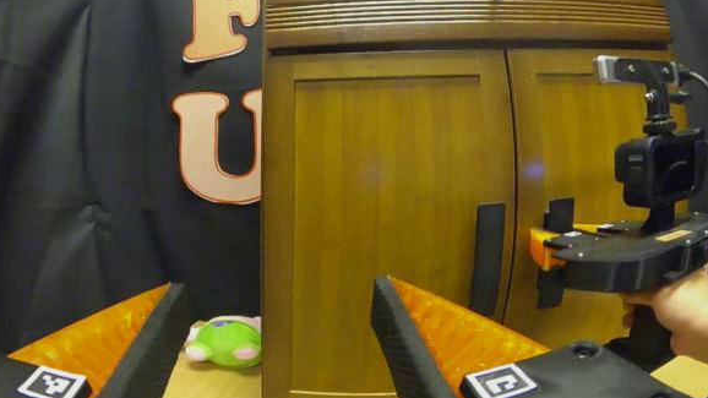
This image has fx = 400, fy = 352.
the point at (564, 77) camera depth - 40.9 cm
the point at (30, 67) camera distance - 66.3 cm
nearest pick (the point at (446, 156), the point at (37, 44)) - the point at (446, 156)
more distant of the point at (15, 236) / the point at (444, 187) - the point at (15, 236)
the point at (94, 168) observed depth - 90.5 cm
